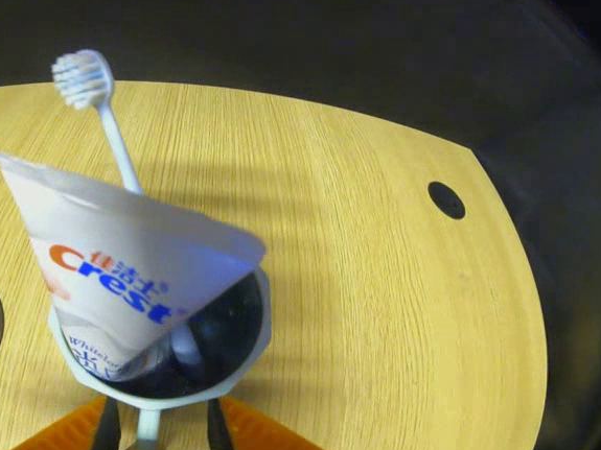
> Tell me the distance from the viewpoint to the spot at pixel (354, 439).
0.192 meters
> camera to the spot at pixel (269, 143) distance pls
0.328 meters
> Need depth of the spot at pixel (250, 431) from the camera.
0.105 meters
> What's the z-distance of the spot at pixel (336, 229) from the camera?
0.288 meters
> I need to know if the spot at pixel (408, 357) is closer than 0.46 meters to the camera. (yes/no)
Yes
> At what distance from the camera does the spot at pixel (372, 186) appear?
0.341 meters
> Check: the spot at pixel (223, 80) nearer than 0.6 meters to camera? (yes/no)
Yes
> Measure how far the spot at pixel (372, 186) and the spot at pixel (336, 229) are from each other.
0.085 meters
